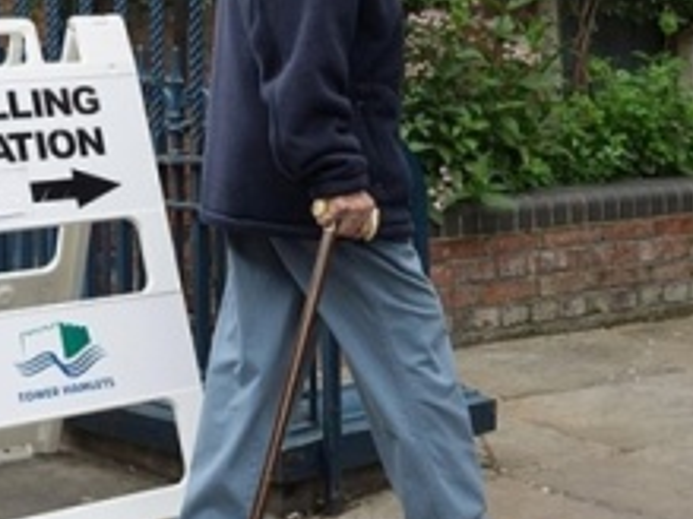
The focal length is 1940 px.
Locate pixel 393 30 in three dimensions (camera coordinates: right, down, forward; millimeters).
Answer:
(108, -524, 4430)

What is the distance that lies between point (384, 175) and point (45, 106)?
4.03 feet

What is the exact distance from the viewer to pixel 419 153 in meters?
7.60

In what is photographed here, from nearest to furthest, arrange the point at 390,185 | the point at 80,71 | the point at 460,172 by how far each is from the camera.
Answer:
the point at 390,185, the point at 80,71, the point at 460,172

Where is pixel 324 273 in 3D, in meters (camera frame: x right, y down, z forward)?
(-0.05, 0.03, 4.19)

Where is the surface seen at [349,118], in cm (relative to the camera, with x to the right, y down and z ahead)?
(1, -31, 426)

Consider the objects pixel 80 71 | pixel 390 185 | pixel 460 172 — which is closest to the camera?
pixel 390 185

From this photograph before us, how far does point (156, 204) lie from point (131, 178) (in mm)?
100

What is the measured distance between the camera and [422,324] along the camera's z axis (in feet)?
14.8

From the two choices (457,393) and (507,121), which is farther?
(507,121)

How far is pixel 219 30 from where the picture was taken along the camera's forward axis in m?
4.55

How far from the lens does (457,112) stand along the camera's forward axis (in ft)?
25.2

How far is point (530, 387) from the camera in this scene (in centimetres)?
704

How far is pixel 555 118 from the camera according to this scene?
8.22 metres

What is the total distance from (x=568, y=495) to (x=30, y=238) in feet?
6.25

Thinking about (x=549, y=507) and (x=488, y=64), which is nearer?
(x=549, y=507)

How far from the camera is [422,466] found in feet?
14.7

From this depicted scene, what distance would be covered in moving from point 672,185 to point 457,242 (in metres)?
1.26

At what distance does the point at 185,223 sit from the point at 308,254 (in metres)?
1.34

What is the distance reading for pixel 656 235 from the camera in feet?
27.3

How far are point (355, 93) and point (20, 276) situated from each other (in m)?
1.62

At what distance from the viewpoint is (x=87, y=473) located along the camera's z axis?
5.91 m

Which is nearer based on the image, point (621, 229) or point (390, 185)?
point (390, 185)
